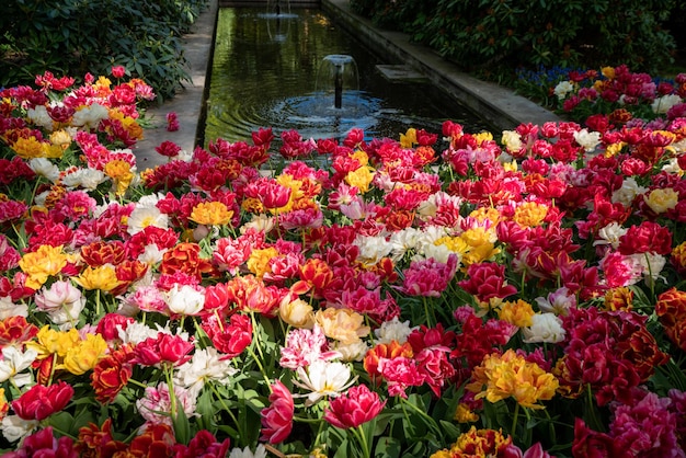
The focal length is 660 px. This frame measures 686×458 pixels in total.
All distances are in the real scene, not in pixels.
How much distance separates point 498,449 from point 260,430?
517mm

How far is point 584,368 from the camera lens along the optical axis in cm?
135

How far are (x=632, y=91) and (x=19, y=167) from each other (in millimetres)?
3701

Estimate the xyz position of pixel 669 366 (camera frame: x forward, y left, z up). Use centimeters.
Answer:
(157, -78, -33)

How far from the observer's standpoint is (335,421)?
48.1 inches

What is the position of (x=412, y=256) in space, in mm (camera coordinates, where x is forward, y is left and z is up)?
(2180, -231, -93)

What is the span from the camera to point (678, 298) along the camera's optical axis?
4.86 ft

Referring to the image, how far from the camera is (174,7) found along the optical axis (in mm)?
8523

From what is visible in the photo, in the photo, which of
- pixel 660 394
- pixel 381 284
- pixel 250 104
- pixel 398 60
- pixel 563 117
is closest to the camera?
pixel 660 394

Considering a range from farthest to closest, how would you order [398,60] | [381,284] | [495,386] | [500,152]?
[398,60]
[500,152]
[381,284]
[495,386]

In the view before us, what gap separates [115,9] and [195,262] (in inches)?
174

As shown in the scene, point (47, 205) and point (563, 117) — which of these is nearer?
point (47, 205)

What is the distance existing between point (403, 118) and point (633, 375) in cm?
517

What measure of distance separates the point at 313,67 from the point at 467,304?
25.0 ft

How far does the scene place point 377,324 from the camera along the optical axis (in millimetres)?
1772

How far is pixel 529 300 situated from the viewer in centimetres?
199

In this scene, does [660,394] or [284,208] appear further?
[284,208]

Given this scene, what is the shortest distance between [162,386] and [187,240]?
865 millimetres

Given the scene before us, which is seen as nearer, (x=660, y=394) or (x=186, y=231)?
(x=660, y=394)

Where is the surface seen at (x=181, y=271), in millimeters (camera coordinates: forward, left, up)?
(1767, 435, -114)

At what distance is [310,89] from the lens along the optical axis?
7.66 metres

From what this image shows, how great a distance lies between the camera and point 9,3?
5262mm

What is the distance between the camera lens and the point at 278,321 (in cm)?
185
